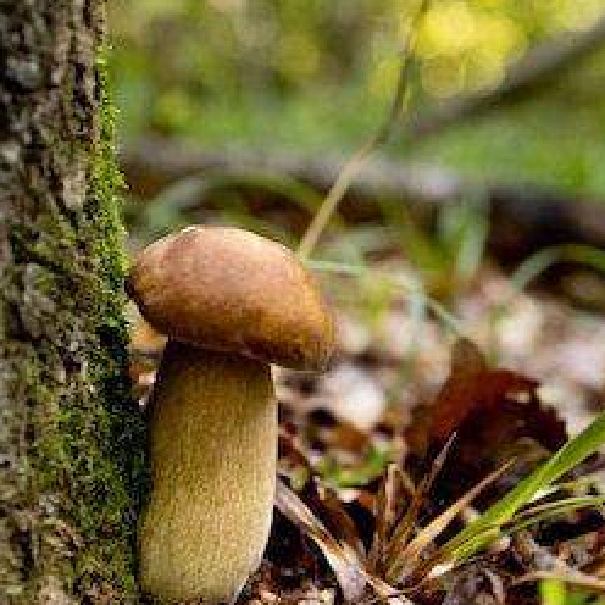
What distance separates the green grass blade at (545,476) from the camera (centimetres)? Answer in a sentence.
The photo places the green grass blade at (545,476) at a depth of 53.0 centimeters.
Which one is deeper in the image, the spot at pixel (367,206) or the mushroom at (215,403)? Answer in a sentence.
Checking the mushroom at (215,403) against the spot at pixel (367,206), the farther from the camera turns out to be the spot at pixel (367,206).
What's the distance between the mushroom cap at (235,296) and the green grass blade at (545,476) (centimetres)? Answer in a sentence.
Taking depth into account, the mushroom cap at (235,296) and the green grass blade at (545,476) are 14.3 centimeters apart.
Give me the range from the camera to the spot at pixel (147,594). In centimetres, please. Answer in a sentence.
From the viewpoint of this photo, the spot at pixel (147,594) is 53.4 centimeters away.
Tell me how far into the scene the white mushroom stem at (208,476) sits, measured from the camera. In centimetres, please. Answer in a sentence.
The white mushroom stem at (208,476) appears at a camera distance of 52.5 centimeters.
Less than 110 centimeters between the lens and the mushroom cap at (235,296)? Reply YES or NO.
YES.
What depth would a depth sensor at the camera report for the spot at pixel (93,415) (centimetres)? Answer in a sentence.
The scene depth at the spot at pixel (93,415) is 50.2 centimeters.
